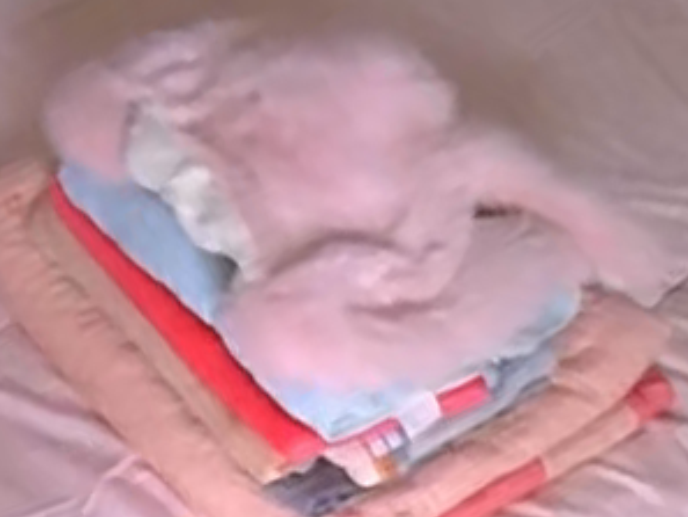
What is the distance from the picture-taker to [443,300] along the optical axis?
1.00m

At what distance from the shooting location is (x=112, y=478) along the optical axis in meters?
1.05

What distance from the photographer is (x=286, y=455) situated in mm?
1005

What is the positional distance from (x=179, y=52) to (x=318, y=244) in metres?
0.23

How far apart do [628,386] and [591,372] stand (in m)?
0.04

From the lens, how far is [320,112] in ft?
3.45

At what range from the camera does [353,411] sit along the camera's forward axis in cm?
98.8

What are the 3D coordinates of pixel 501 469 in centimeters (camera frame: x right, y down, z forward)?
(11.5, 15.7, 106.2)

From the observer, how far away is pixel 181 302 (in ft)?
3.47

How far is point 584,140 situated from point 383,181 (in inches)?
15.30

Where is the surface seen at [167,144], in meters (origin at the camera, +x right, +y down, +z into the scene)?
(-0.134, -0.086, 1.056)

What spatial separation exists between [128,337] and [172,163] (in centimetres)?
15.3

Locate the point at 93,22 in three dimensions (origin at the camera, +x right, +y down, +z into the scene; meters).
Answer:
(-0.281, -0.267, 1.559)

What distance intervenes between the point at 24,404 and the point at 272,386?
0.24 metres

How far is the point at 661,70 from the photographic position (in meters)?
1.41

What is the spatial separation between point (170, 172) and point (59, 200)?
0.490ft

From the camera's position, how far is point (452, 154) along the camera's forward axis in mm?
1056

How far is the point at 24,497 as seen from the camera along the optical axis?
3.393ft
